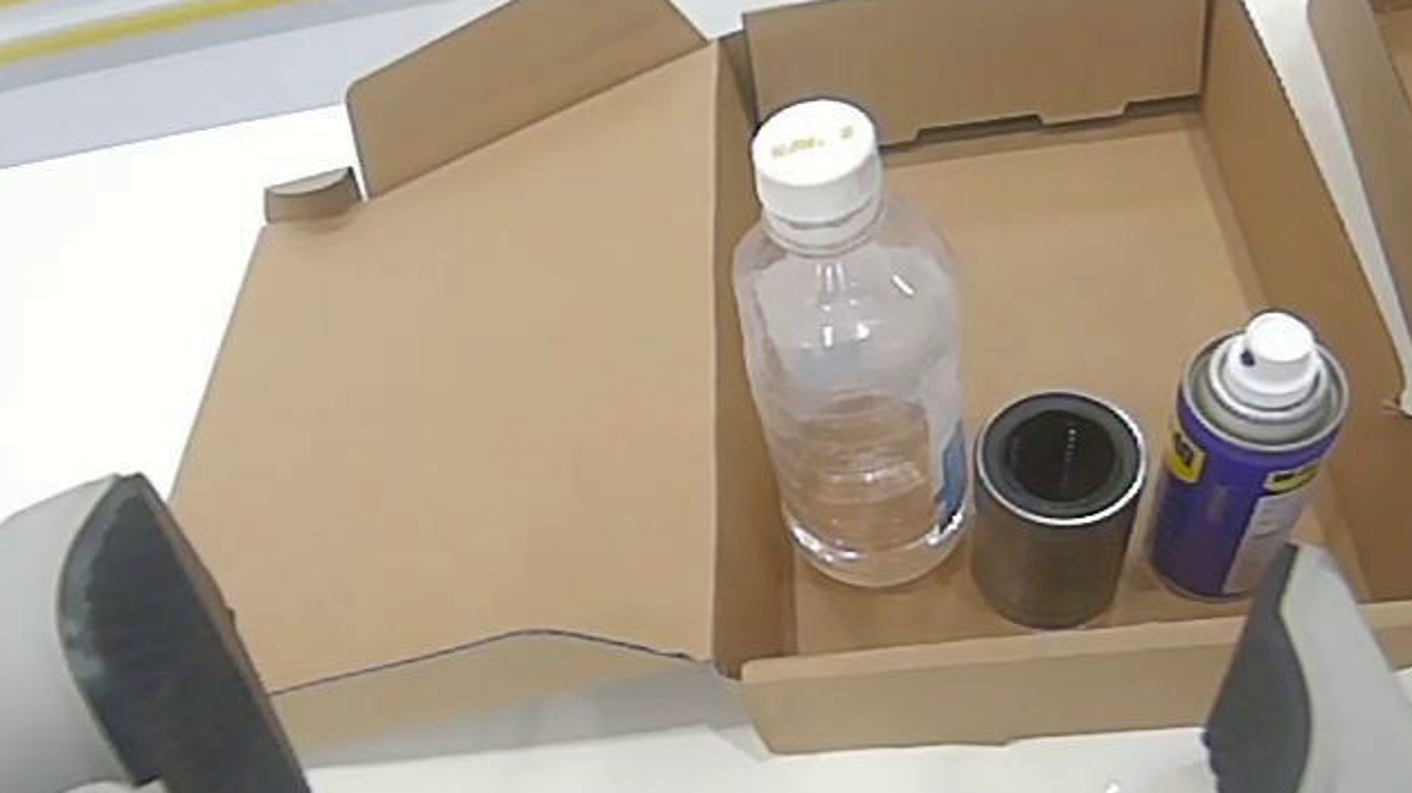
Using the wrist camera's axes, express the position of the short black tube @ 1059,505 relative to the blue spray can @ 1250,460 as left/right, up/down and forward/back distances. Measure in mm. left: 47 mm / down: 13 mm / forward: 21 mm
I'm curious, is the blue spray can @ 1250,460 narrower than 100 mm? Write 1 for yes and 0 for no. 1
